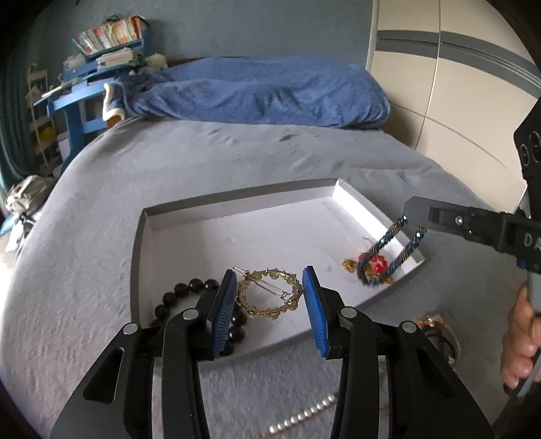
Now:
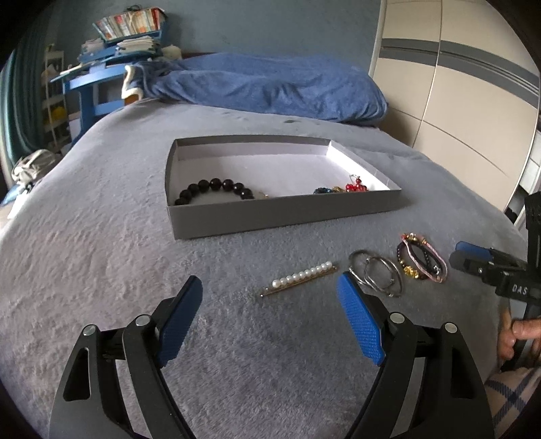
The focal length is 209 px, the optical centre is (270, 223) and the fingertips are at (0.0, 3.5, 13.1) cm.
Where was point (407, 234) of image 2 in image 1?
[425, 316]
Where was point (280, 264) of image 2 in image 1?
[278, 405]
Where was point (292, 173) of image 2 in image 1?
[289, 240]
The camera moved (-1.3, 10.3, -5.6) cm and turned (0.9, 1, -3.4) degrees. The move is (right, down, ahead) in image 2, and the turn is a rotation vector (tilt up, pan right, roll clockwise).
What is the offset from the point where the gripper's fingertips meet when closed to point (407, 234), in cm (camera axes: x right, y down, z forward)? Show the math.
Same point in image 1: (425, 316)
Lens distortion: too large to triangulate
Depth by eye: about 22.7 cm
Right of the camera: about 17.6 cm
Down from the camera: about 1.4 cm
Offset = (right, down, depth) - fingertips = (17.6, 1.4, 22.7) - (0.0, 3.5, 13.1) = (17.6, -2.1, 9.6) cm
Between the fingers? no
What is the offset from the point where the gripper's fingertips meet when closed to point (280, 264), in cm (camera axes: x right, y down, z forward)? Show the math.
Same point in image 1: (278, 405)
Lens distortion: too large to triangulate
Depth by eye: about 16.7 cm
Right of the camera = (x - centre x) * depth / focal length = (280 - 270) * 16.7 / 209 = 0.8 cm
Down from the camera = (y - centre y) * depth / focal length = (264 - 223) * 16.7 / 209 = 3.3 cm
Offset = (right, down, depth) - fingertips = (0.8, 3.3, 16.7) - (0.0, 3.5, 13.1) = (0.8, -0.2, 3.6) cm
Between the fingers? no
